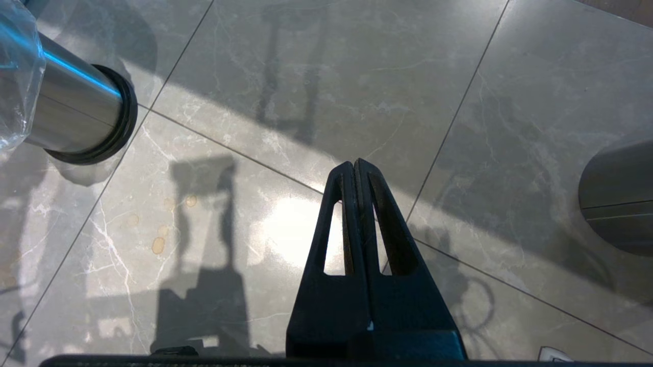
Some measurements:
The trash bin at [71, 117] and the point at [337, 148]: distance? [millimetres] Around 488 mm
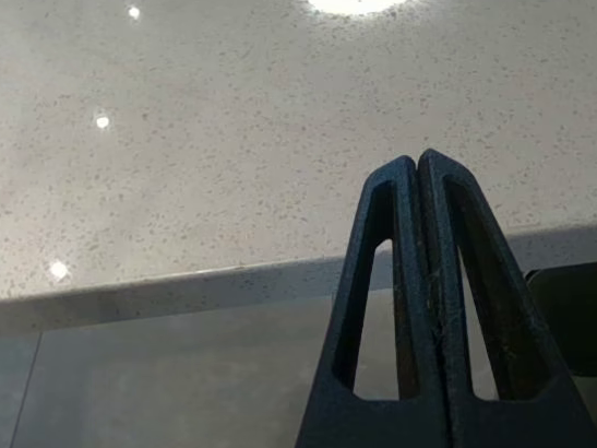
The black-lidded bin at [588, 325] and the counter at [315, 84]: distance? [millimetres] Around 603 mm
